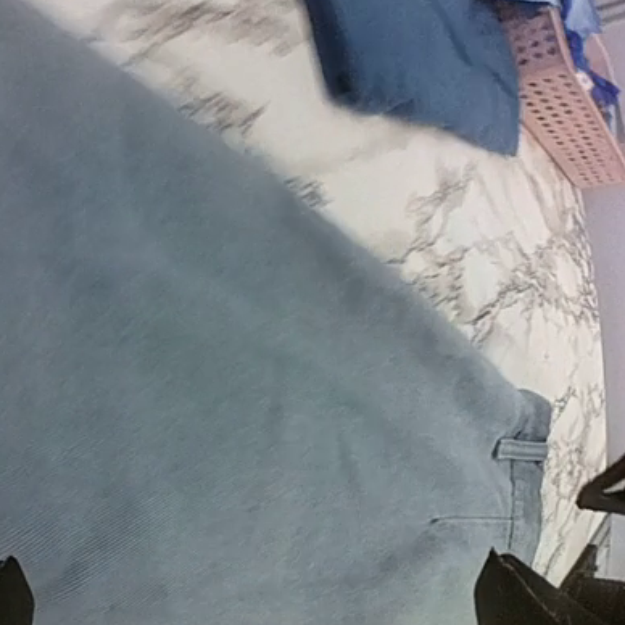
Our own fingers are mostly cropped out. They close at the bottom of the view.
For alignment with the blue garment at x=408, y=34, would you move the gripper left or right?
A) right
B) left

A

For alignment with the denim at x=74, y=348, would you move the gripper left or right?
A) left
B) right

A

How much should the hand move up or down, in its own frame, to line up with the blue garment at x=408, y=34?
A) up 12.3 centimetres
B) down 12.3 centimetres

A

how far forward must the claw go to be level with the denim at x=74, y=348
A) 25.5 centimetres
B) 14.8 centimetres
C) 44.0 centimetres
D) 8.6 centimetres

D

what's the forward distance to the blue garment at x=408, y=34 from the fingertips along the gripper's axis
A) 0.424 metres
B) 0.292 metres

B

